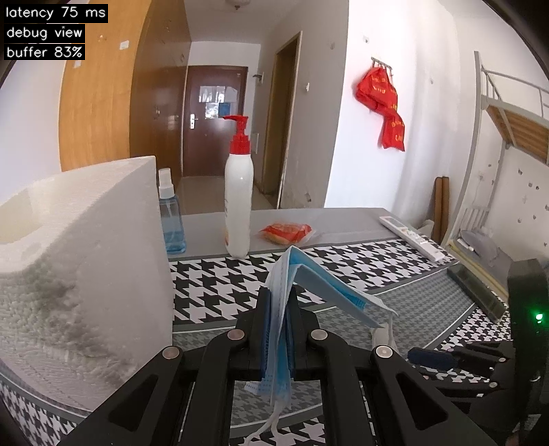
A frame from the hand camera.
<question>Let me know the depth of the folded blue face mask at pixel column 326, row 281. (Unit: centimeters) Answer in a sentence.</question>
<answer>From where the picture was taken, the folded blue face mask at pixel column 326, row 281 is about 12.0 cm away.</answer>
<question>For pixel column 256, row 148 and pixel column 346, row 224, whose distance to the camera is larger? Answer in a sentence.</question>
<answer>Depth comparison of pixel column 256, row 148 and pixel column 346, row 224: the farther is pixel column 256, row 148.</answer>
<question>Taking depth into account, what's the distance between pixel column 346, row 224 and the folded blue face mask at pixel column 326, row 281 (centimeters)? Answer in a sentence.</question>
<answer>Pixel column 346, row 224 and the folded blue face mask at pixel column 326, row 281 sit about 36.5 cm from each other.</answer>
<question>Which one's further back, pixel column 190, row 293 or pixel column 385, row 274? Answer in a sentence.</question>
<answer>Given pixel column 190, row 293 and pixel column 385, row 274, the farther one from the lens is pixel column 385, row 274.</answer>
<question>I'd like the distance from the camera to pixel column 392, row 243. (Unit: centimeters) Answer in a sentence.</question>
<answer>Along the camera's viewing axis, pixel column 392, row 243 is 40.0 cm out.</answer>
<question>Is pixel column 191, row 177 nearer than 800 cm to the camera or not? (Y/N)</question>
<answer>Y</answer>
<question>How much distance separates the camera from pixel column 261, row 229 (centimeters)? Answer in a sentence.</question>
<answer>The estimated depth of pixel column 261, row 229 from the camera is 39.4 cm.</answer>
